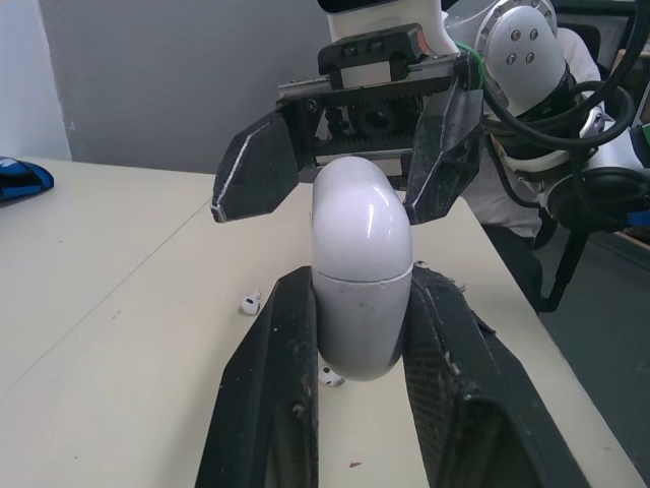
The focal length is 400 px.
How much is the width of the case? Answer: Roughly 0.020 m
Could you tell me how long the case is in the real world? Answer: Roughly 0.048 m
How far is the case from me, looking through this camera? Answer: Roughly 0.073 m
